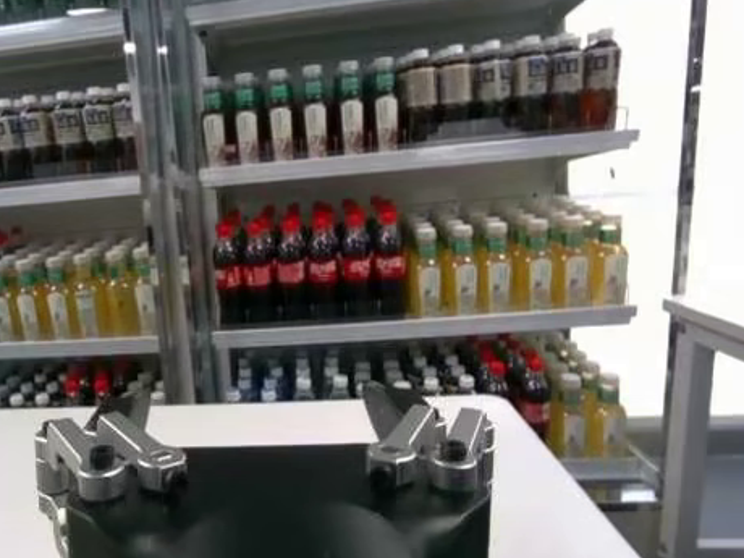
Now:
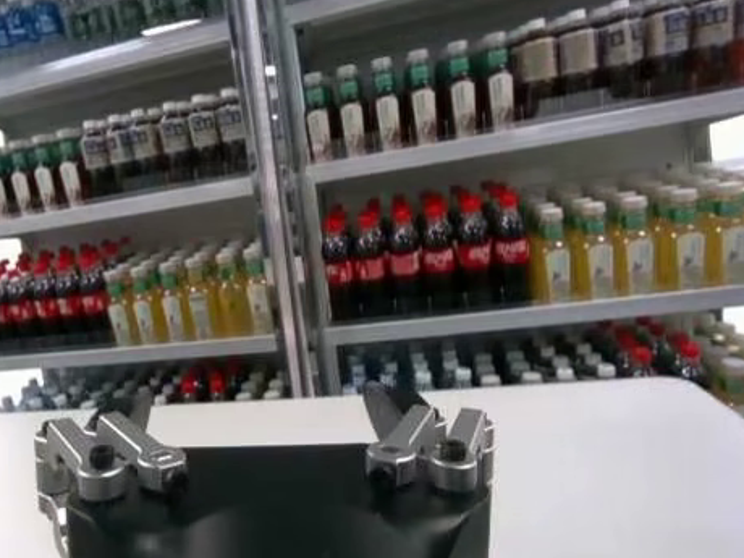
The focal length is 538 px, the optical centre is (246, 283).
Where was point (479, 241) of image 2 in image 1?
[360, 255]
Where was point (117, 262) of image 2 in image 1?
[4, 253]
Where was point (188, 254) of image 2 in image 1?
[78, 250]
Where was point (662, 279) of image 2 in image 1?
[516, 299]
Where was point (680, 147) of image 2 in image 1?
[544, 180]
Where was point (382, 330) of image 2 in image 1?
[270, 336]
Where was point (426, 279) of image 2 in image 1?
[309, 288]
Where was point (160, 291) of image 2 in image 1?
[47, 286]
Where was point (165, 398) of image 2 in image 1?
[49, 397]
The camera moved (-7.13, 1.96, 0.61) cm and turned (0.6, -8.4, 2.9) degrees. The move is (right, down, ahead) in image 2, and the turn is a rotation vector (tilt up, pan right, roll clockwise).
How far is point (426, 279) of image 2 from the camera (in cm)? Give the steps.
Match in image 1: (309, 288)
Lens distortion: small
Corrected for the turn = (309, 288) rotated by (-0.6, 8.4, -2.9) degrees = (391, 289)
Disparity in x = 391 - 426 = -35 px
Pixels from centre = 391 - 246 = 145 px
Depth = (focal length · move right - pixels from centre · move ahead) / disparity = (538 · (-7.13) - 145 · 0.61) / (-35) = (-3835.94 - 88.45) / (-35) = -3924.39 / (-35) = 112.1 cm
